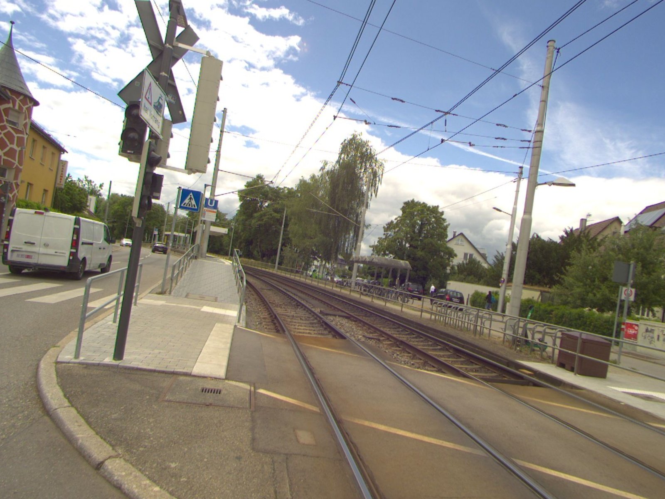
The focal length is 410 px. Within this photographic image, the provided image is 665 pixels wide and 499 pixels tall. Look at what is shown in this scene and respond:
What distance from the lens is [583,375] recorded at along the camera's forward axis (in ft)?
29.7

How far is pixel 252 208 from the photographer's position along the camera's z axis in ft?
232

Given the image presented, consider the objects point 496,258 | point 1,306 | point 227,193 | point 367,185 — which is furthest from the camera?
point 496,258

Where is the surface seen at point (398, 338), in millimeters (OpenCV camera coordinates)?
(1819, 2368, 11216)

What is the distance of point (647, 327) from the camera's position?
1874cm

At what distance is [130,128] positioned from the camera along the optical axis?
471 centimetres

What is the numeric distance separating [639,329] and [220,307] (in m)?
19.8

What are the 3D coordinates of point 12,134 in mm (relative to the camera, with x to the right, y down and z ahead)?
(-17592, -6070, 23140)

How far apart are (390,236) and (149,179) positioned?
5649 cm

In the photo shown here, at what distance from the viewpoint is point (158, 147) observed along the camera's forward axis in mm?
5123

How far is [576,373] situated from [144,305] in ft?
32.8

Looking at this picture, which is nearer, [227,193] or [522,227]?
[522,227]

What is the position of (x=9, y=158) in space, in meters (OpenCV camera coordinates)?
(-17.79, -4.83, 23.15)

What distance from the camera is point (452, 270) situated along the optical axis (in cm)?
5671

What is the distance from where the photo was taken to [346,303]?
866 inches

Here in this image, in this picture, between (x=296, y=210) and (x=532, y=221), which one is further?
(x=296, y=210)

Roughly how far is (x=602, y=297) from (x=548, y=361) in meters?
17.7

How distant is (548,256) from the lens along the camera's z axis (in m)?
43.5

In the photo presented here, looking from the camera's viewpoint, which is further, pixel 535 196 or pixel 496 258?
pixel 496 258

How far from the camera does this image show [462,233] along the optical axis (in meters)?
67.4

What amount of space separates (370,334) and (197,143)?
29.3 feet

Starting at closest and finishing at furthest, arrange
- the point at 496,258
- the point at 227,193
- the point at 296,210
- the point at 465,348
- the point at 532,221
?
the point at 465,348
the point at 532,221
the point at 227,193
the point at 496,258
the point at 296,210

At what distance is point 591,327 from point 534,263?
74.4 feet
